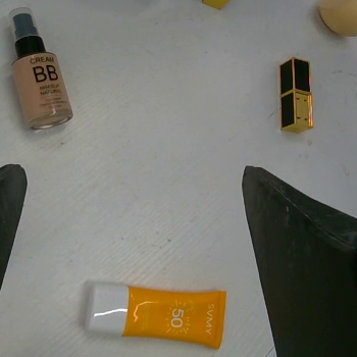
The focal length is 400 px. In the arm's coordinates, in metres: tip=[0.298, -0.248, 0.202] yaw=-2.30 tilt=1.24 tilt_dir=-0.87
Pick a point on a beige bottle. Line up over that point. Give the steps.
Beige bottle: pixel (40, 81)
Where the gripper would land: (55, 221)
Gap right in the picture ≈ -0.024 m
Gap up in the picture ≈ 0.098 m
Picture right, in the arm's axes = (cos(yaw), sin(yaw)) = (cos(-2.30), sin(-2.30)) = (-0.666, -0.746)
Picture up, in the arm's axes = (-sin(yaw), cos(yaw)) = (0.746, -0.666)
Move = gap right · picture right + gap up · picture up = -0.024 · (-0.666, -0.746) + 0.098 · (0.746, -0.666) = (0.089, -0.047) m
Target = tip + move = (0.298, -0.248) + (0.089, -0.047) = (0.387, -0.295) m
Length of the move = √(0.089² + (-0.047)²) = 0.101 m
Already lined up (within 0.02 m)? 0.101 ≥ 0.02, so no
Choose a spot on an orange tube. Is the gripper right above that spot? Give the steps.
Orange tube: pixel (156, 311)
Where the gripper would land: (55, 221)
Gap right in the picture ≈ 0.078 m
Gap up in the picture ≈ -0.065 m
Picture right, in the arm's axes = (cos(yaw), sin(yaw)) = (cos(-2.30), sin(-2.30)) = (-0.666, -0.746)
Picture up, in the arm's axes = (-sin(yaw), cos(yaw)) = (0.746, -0.666)
Move = gap right · picture right + gap up · picture up = 0.078 · (-0.666, -0.746) + (-0.065) · (0.746, -0.666) = (-0.100, -0.015) m
Target = tip + move = (0.298, -0.248) + (-0.100, -0.015) = (0.198, -0.263) m
Length of the move = √((-0.100)² + (-0.015)²) = 0.101 m
Lined up (within 0.02 m)? 0.101 ≥ 0.02, so no
